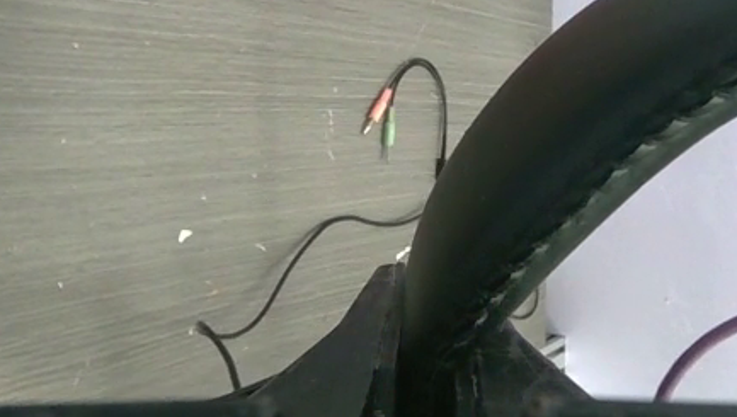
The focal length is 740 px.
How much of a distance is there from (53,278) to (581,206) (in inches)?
15.44

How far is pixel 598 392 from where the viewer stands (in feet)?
2.916

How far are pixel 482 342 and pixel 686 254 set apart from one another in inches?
31.06

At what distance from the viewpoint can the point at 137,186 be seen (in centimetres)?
45.3

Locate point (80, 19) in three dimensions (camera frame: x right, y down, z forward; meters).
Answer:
(-0.158, -0.105, 0.418)

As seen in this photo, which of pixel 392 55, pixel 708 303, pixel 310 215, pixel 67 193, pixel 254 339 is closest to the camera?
pixel 67 193

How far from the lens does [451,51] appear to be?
697mm

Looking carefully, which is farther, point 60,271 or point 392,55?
point 392,55

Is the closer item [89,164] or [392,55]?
[89,164]

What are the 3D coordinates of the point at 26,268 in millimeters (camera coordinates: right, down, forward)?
(-180, 31, 407)

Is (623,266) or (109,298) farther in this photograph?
(623,266)

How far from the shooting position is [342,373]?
9.0 centimetres

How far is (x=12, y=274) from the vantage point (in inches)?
15.79

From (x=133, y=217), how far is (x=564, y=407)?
444 mm

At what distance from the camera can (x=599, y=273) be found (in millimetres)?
870

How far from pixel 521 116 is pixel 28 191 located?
1.225 ft

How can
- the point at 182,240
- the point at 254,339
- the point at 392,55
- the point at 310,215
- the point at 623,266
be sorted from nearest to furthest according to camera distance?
the point at 182,240, the point at 254,339, the point at 310,215, the point at 392,55, the point at 623,266

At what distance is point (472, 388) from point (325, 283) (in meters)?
0.504

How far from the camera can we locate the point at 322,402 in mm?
80

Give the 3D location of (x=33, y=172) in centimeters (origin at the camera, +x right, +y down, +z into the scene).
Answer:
(-17.6, -1.9, 40.5)

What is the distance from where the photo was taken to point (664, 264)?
817 millimetres

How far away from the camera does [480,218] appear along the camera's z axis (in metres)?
0.085

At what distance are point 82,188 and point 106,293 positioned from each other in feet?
0.208
